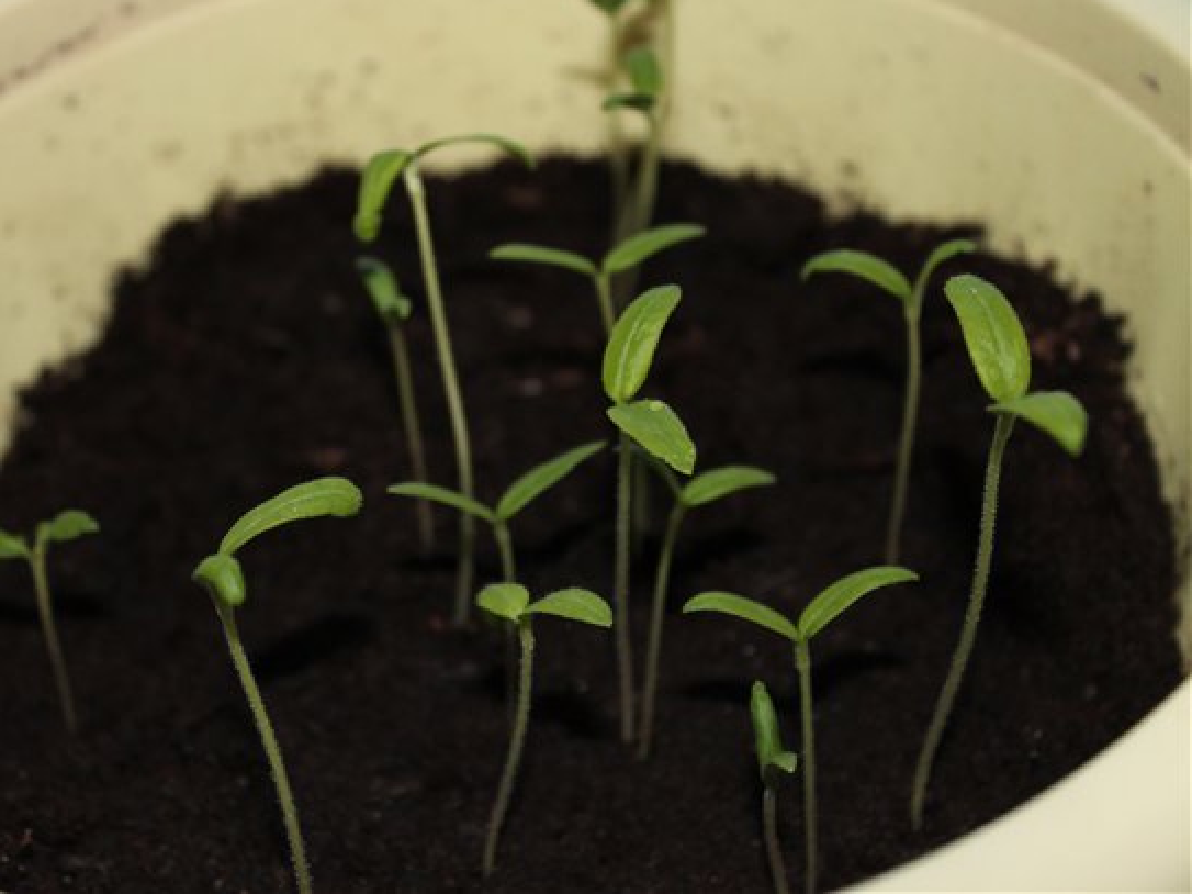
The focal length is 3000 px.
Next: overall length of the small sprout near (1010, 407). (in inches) 2 in.
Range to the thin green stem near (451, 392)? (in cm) 42 cm.
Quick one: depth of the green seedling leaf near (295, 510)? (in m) 0.34 m.
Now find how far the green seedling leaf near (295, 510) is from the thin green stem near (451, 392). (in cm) 8 cm.
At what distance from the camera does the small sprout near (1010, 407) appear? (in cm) 32 cm.
